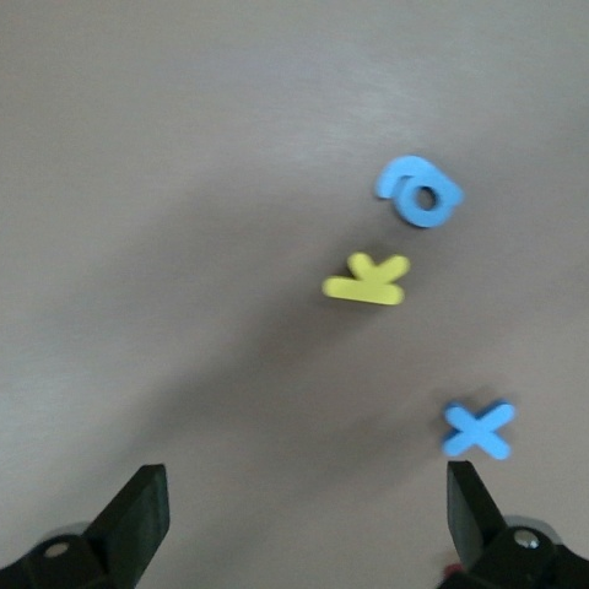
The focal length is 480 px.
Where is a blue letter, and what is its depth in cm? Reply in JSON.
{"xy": [420, 192], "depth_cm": 20.5}
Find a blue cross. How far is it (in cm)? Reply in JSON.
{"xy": [479, 430], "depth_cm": 22.2}
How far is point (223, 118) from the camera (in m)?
0.197
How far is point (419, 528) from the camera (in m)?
0.241
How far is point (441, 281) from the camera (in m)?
0.214
